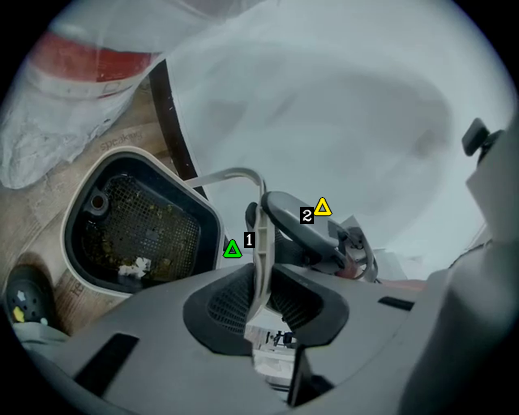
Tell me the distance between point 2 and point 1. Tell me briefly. About 43.8 cm, straight-line.
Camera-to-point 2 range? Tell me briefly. Estimated at 34.9 cm.
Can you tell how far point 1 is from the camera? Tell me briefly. Somewhere near 56.8 cm.
